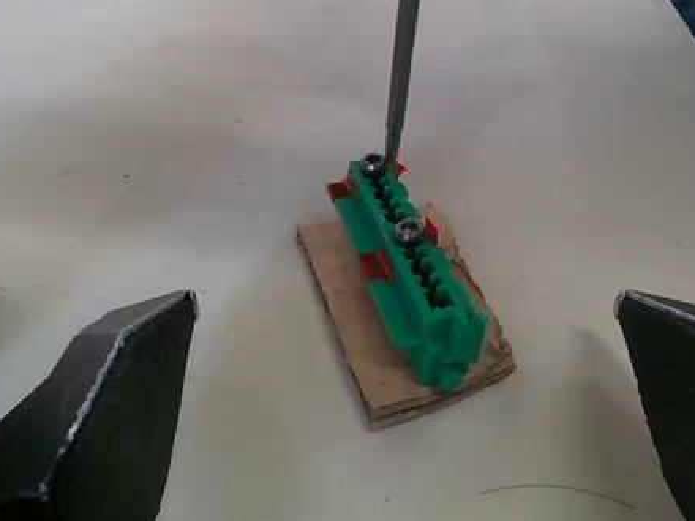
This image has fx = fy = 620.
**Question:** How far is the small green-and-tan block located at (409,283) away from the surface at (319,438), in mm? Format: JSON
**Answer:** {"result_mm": 27}

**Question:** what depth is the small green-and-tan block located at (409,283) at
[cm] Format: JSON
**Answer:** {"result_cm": 9.6}

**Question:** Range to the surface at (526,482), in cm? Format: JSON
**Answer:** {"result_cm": 8.8}

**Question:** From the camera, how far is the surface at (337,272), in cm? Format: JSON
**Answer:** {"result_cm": 11.7}

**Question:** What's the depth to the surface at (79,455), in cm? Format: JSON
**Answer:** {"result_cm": 6.0}

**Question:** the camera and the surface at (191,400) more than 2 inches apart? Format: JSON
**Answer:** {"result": true}

